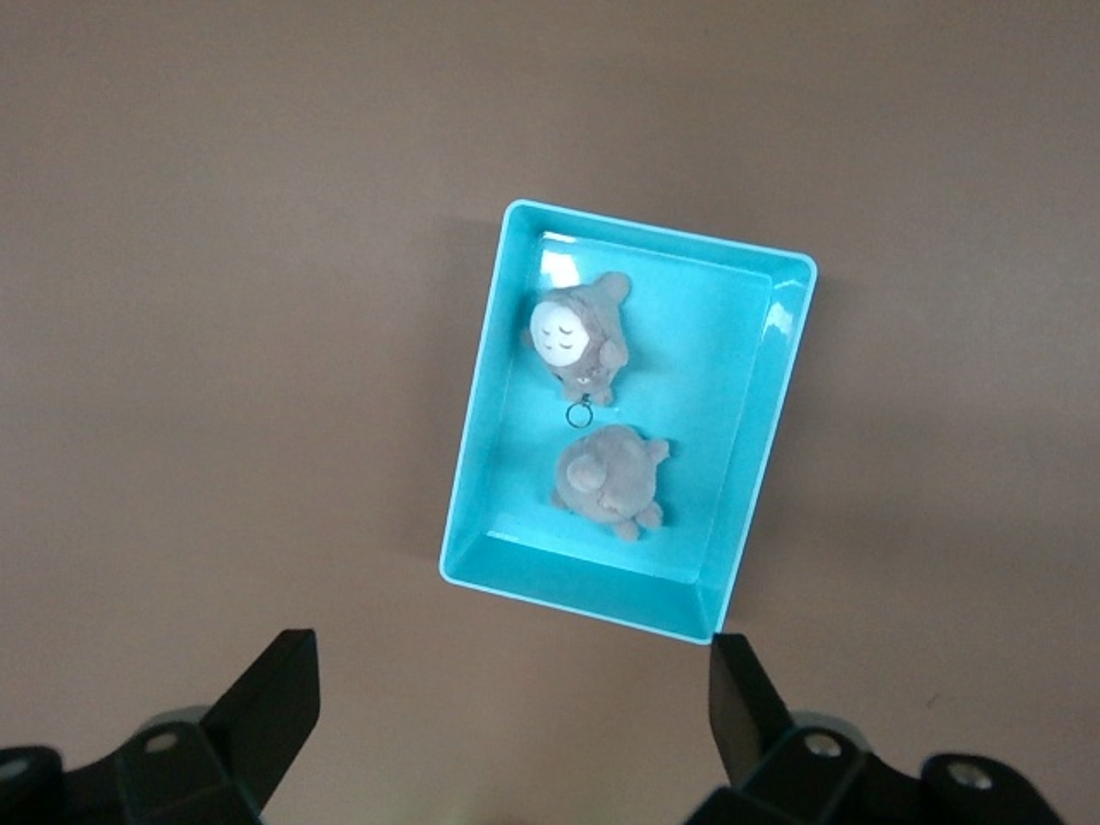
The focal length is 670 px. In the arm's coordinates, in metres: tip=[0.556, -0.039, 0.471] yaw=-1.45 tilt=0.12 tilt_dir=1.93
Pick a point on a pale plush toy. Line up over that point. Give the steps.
Pale plush toy: pixel (609, 468)
Where the gripper would land: (599, 433)
Gap right in the image ≈ 0.009 m
Gap up in the image ≈ -0.026 m
Image right, in the arm's axes = (cos(yaw), sin(yaw)) = (cos(-1.45), sin(-1.45)) = (0.121, -0.993)
Image up, in the arm's axes = (-sin(yaw), cos(yaw)) = (0.993, 0.121)
Move = gap right × image right + gap up × image up = 0.009 × (0.121, -0.993) + (-0.026) × (0.993, 0.121) = (-0.025, -0.012) m
New position = tip + move = (0.556, -0.039) + (-0.025, -0.012) = (0.531, -0.051) m
Length of the move = √((-0.025)² + (-0.012)²) = 0.028 m
Lined up before the move (within 0.02 m)? 0.028 ≥ 0.02, so no
